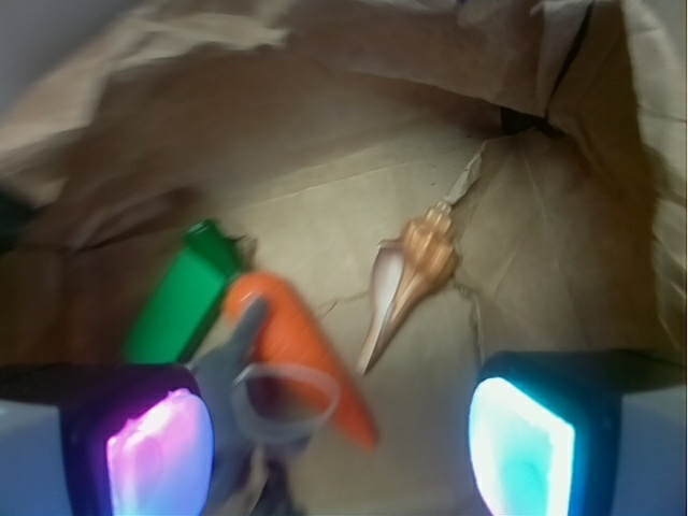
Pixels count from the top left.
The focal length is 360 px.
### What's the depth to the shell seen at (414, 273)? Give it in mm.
It's roughly 155 mm from the lens.

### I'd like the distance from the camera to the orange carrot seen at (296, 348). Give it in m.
Looks like 0.153 m.

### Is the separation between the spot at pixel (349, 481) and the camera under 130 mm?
No.

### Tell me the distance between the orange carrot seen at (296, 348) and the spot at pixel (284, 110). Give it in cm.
They're about 10.8 cm apart.

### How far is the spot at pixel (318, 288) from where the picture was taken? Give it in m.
Roughly 0.183 m from the viewpoint.

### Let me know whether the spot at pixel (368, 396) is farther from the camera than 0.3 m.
No.

